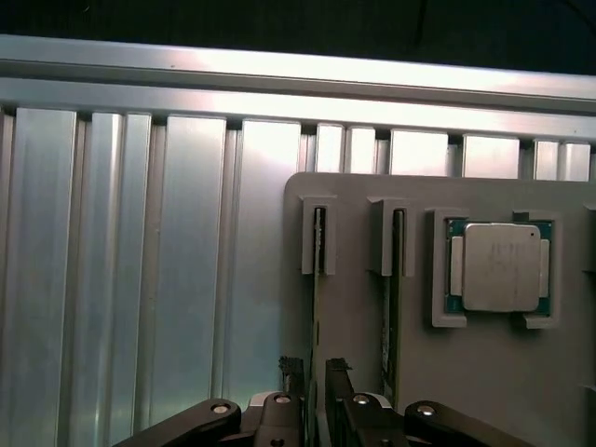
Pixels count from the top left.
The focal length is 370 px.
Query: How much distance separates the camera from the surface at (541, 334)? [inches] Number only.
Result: 7.5
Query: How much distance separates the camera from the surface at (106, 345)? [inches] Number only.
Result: 7.6
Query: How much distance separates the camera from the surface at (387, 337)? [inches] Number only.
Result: 7.0
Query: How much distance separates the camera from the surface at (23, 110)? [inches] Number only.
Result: 7.6
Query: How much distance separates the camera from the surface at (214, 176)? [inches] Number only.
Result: 7.7
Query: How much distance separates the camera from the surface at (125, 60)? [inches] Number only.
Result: 7.6
